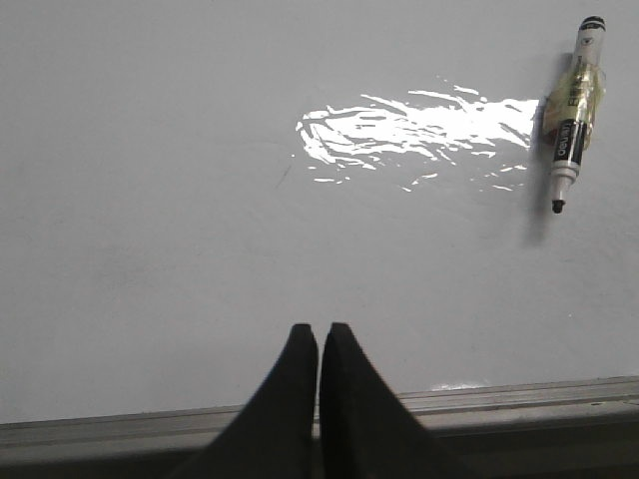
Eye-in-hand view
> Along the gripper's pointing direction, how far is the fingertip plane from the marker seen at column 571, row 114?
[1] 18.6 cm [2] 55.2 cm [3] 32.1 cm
[1] 18.6 cm
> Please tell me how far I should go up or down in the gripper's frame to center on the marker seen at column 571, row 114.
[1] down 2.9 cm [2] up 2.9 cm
[2] up 2.9 cm
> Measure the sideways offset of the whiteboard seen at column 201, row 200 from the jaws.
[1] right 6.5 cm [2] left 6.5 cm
[2] left 6.5 cm
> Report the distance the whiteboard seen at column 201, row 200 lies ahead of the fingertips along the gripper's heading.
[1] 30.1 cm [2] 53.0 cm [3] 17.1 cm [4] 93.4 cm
[3] 17.1 cm
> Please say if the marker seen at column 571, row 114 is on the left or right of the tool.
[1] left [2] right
[2] right
